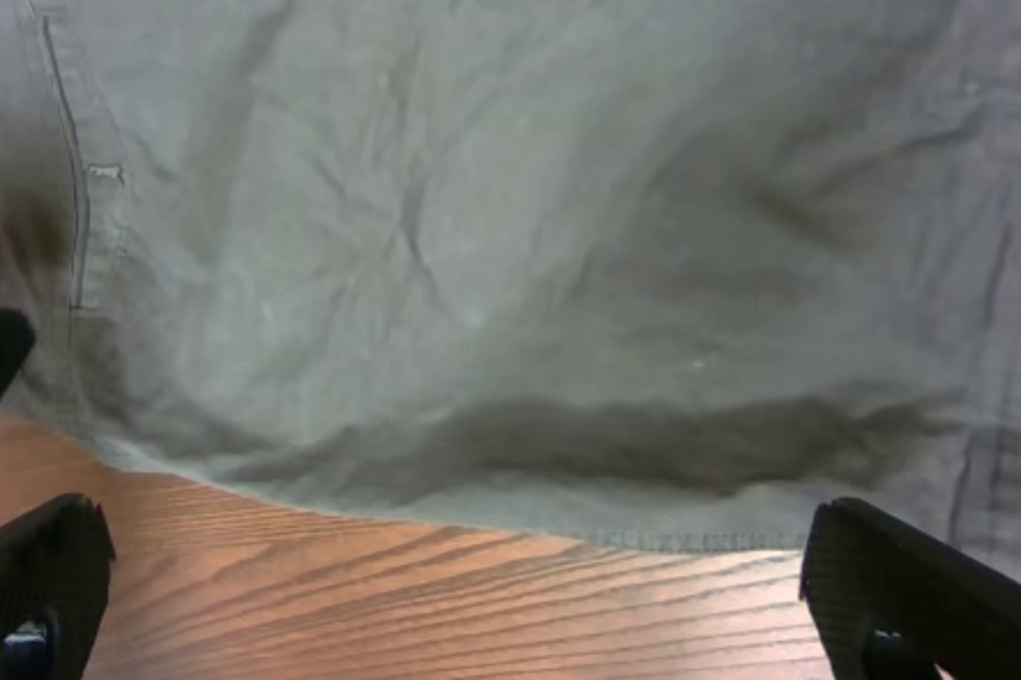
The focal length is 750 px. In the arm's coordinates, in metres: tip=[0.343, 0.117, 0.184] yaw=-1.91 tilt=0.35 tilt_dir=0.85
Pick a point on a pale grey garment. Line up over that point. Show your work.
Pale grey garment: at (588, 194)
Spot straight below the gripper: (630, 207)
Error right in the image ≈ -0.016 m
Error up in the image ≈ 0.003 m
Image right, in the arm's axes = (cos(yaw), sin(yaw)) = (cos(-1.91), sin(-1.91)) = (-0.333, -0.943)
Image up, in the arm's axes = (-sin(yaw), cos(yaw)) = (0.943, -0.333)
Move = error right × image right + error up × image up = -0.016 × (-0.333, -0.943) + 0.003 × (0.943, -0.333) = (0.008, 0.014) m
Target = tip + move = (0.343, 0.117) + (0.008, 0.014) = (0.351, 0.131) m
Length of the move = √(0.008² + 0.014²) = 0.016 m
Already lined up (within 0.02 m)? 0.016 < 0.02, so yes
